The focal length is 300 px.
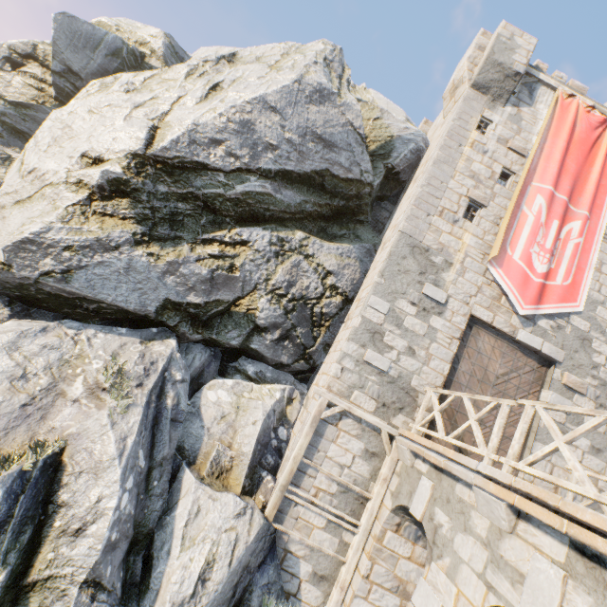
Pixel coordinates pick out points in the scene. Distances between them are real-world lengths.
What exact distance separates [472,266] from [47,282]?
1145 centimetres

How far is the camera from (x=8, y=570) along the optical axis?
4.50 meters

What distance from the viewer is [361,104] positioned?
13.6 m

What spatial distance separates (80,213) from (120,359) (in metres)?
3.79

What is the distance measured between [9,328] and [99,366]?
2.19 metres

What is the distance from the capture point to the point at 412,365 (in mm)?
8539

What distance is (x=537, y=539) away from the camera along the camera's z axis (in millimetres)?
3926

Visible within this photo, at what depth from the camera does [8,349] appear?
254 inches

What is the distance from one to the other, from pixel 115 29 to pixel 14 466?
17151 millimetres

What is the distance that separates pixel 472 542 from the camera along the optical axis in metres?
4.74

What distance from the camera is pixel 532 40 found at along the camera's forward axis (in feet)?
36.5

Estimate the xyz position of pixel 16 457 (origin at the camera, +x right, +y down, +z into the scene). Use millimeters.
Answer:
(-5196, 2791, 5496)

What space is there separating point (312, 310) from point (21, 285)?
7584 millimetres

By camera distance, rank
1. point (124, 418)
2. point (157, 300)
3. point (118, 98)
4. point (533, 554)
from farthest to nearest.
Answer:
point (118, 98), point (157, 300), point (124, 418), point (533, 554)

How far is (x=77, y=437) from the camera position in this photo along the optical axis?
5.85 meters

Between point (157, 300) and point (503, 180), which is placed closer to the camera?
point (157, 300)

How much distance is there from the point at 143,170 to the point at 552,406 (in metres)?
9.98

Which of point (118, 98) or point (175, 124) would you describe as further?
point (118, 98)

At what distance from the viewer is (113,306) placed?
7730 millimetres

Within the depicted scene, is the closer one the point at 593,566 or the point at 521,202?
the point at 593,566

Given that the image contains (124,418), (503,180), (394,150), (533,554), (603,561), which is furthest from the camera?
(394,150)

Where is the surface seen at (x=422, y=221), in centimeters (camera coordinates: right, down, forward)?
(373, -257, 951)

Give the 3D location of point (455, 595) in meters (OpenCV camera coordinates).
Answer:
(2.29, 4.38, 4.56)
